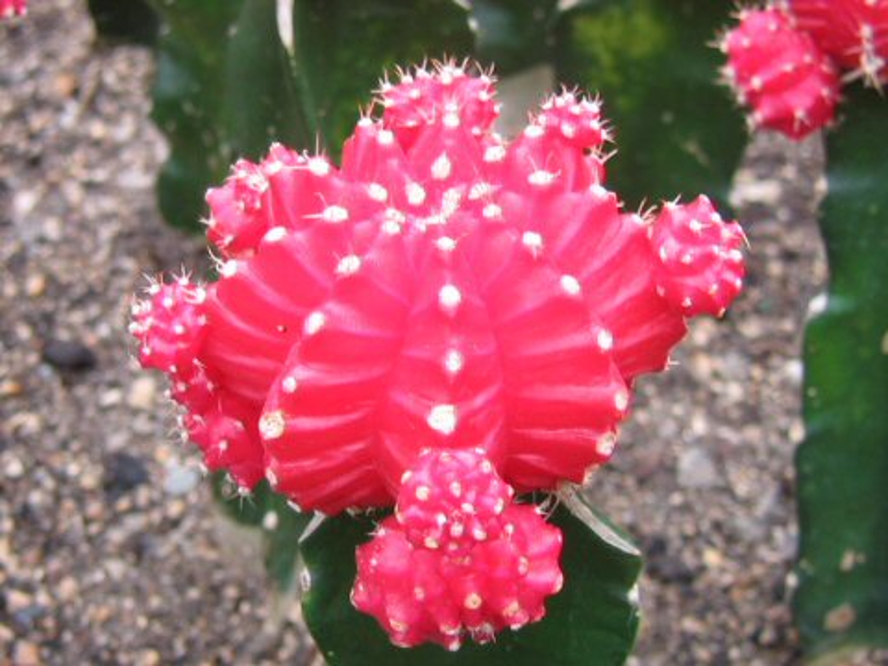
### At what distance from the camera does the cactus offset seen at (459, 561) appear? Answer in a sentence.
The cactus offset seen at (459, 561) sits about 19.8 cm away.

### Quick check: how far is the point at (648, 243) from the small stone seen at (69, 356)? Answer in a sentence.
My estimate is 15.8 cm.

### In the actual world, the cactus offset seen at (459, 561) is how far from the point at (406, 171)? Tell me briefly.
About 4.5 cm.

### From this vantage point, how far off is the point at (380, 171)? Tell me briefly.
About 21.9 cm.

